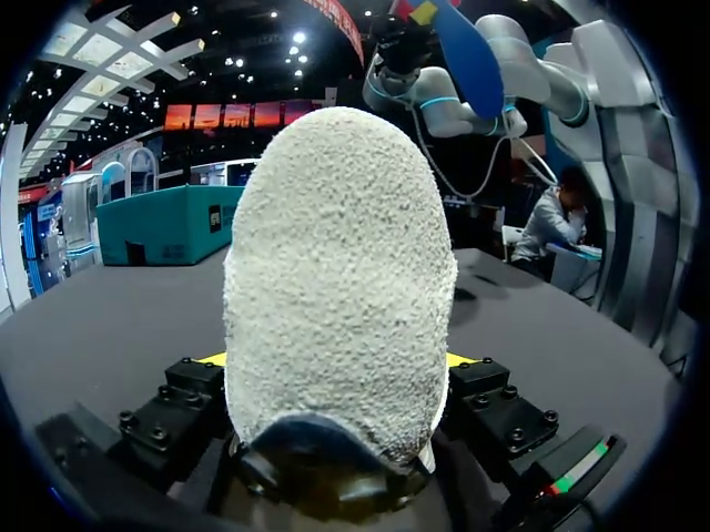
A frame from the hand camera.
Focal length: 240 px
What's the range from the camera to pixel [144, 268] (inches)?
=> Approximately 12.7 in
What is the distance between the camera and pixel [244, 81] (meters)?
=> Approximately 4.116 m
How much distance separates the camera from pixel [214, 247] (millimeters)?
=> Approximately 430 mm
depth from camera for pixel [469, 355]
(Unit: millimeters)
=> Approximately 154 mm
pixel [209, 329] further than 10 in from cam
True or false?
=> False
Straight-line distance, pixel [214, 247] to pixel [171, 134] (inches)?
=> Approximately 247.8 in
